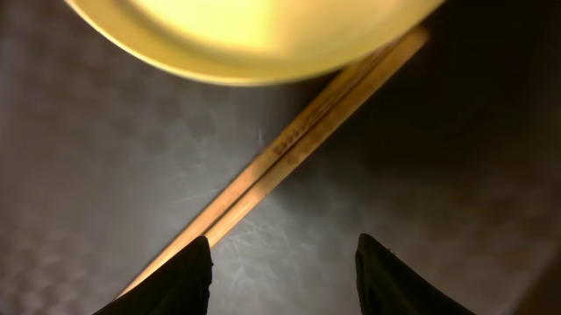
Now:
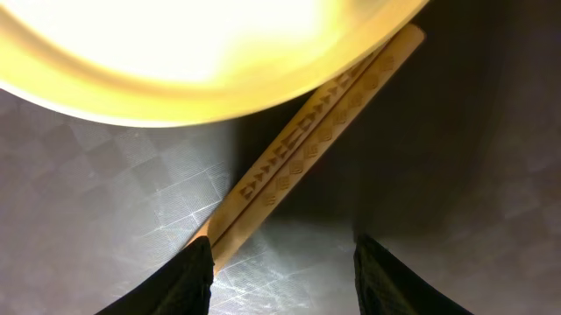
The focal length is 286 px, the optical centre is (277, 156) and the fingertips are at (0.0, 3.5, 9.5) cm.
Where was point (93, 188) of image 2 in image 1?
[154, 131]
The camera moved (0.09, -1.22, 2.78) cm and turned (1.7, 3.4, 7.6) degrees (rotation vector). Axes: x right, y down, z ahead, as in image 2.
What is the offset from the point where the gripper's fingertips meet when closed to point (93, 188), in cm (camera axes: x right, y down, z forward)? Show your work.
Match in image 1: (154, 131)
Lens distortion: small
Corrected for the turn = (154, 131) rotated by (-1.7, -3.4, -7.6) degrees = (132, 157)
Parallax in x = 132 - 93 = 39 px
Pixels from centre = 132 - 277 = -145 px
Depth = (focal length × move right - pixels from centre × move ahead) / parallax = (286 × 0.09 - (-145) × 2.78) / 39 = (25.74 - (-403.1)) / 39 = 428.84 / 39 = 11.0 cm
Right of the camera = (x - centre x) × depth / focal length = (93 - 277) × 11.0 / 286 = -7.1 cm
Down from the camera = (y - centre y) × depth / focal length = (188 - 156) × 11.0 / 286 = 1.2 cm
Offset = (right, down, depth) - fingertips = (-7.1, 1.2, 11.0) - (0.0, 3.5, 9.5) = (-7.1, -2.3, 1.5) cm
Would closing now pinch that exact spot? no
